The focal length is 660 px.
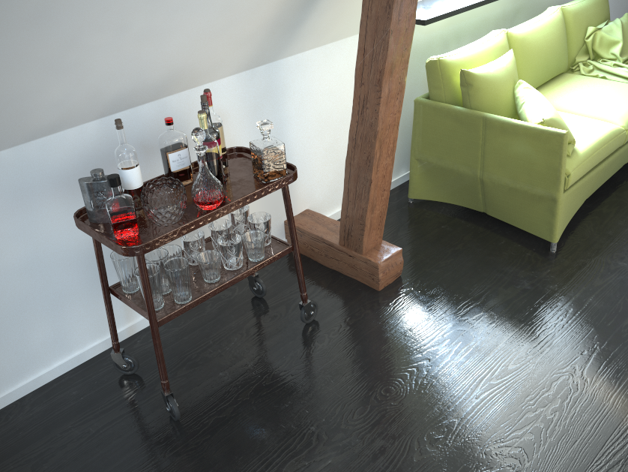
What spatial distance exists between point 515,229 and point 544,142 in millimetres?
561

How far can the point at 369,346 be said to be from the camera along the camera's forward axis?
2.72 meters

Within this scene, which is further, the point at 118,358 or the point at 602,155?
the point at 602,155

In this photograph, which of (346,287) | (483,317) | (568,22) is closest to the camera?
(483,317)

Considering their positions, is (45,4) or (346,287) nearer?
(45,4)

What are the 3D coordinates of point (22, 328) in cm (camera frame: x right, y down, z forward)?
(-109, 35, 251)

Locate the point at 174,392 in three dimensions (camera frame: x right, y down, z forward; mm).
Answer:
(-536, 601, 2558)

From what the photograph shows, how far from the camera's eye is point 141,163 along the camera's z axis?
8.70 feet

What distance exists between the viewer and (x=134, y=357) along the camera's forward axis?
2.62m

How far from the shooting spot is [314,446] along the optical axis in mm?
2278

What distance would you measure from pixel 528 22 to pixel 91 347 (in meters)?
3.02

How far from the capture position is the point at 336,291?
307 centimetres

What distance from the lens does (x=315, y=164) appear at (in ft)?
11.1

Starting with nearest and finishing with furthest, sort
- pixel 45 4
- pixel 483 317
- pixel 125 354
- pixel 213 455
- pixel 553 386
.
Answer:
pixel 45 4 < pixel 213 455 < pixel 553 386 < pixel 125 354 < pixel 483 317

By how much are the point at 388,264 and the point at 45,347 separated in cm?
149

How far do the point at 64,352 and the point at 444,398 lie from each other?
1506 millimetres

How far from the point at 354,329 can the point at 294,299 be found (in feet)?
1.16

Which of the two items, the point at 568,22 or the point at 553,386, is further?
the point at 568,22

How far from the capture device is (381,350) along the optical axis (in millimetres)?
2692

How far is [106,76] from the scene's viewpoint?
2256 mm

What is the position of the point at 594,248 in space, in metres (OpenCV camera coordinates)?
(1.38, 0.06, 3.24)

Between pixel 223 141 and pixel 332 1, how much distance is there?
2.62 feet

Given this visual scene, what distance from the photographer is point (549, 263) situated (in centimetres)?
315
